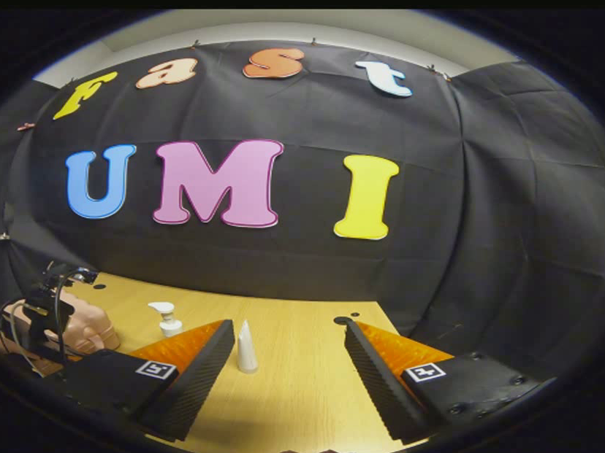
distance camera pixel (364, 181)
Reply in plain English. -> Pixel (364, 181) sits 59.1 cm from the camera.
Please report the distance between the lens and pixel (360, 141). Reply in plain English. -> The estimated depth of pixel (360, 141) from the camera is 56.3 cm.
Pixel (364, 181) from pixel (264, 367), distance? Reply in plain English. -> A string stretched from pixel (364, 181) to pixel (264, 367) would measure 57.9 cm.
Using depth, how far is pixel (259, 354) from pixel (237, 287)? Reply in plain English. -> Pixel (259, 354) and pixel (237, 287) are 29.4 cm apart.
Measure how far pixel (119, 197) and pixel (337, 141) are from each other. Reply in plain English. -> From pixel (119, 197) to pixel (337, 141) it is 70.3 cm.
